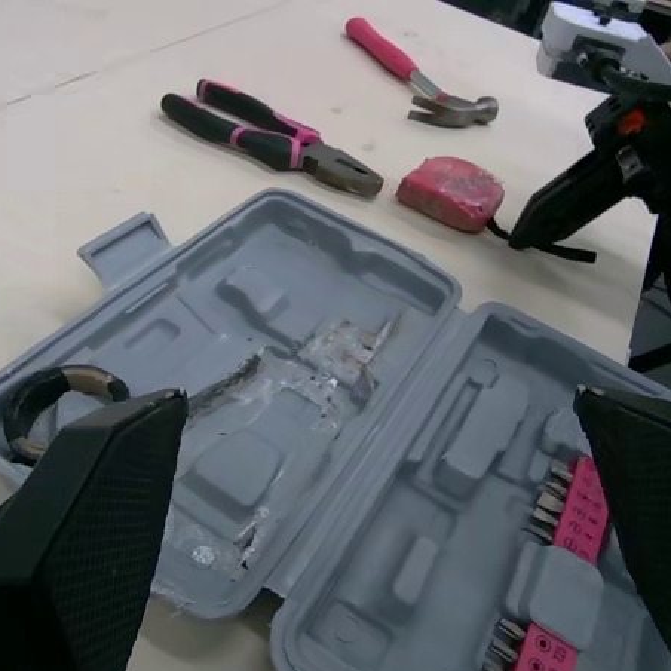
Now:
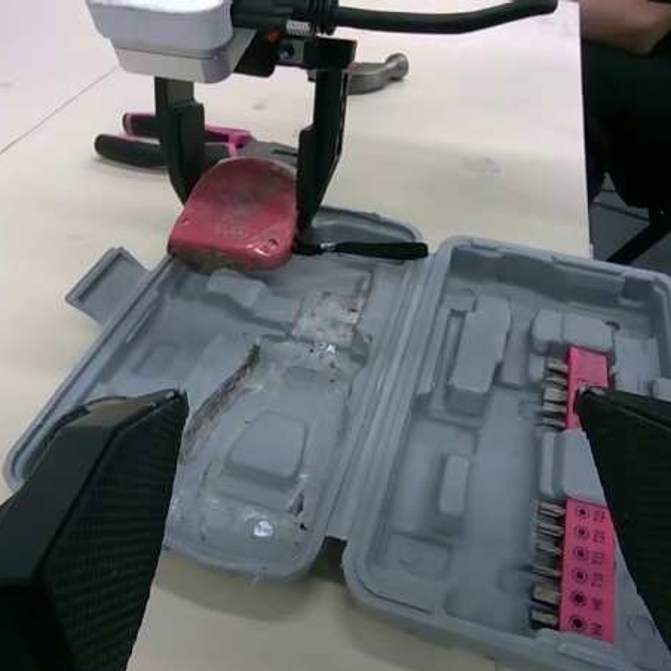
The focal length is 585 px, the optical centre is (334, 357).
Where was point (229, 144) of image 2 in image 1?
[294, 140]
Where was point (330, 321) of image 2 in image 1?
[341, 352]
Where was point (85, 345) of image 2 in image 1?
[83, 303]
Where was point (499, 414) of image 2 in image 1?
[485, 505]
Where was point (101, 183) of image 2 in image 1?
[157, 142]
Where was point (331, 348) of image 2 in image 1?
[334, 381]
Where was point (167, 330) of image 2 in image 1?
[172, 312]
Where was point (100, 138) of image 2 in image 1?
[168, 97]
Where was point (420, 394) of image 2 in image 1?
[410, 459]
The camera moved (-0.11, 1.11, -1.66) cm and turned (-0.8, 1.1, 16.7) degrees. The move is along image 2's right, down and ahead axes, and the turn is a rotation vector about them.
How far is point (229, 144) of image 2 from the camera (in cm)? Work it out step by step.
Same point in image 1: (294, 140)
Lens distortion: small
Corrected for the turn = (294, 140) rotated by (0.8, -1.1, -16.7) degrees = (220, 153)
Parallax in x = 220 - 229 = -9 px, too small to triangulate
Depth ≈ 37.4 cm
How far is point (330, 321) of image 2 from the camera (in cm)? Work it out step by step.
Same point in image 1: (341, 352)
Lens distortion: small
Corrected for the turn = (341, 352) rotated by (0.8, -1.1, -16.7) degrees = (327, 344)
Parallax in y = 344 - 321 = 23 px
Pixels from centre = 344 - 357 = -13 px
Depth = (focal length × move down - pixels from centre × move ahead) / parallax = (585 × 1.11 - (-13) × (-1.66)) / 23 = (649.35 - 21.58) / 23 = 627.77 / 23 = 27.3 cm
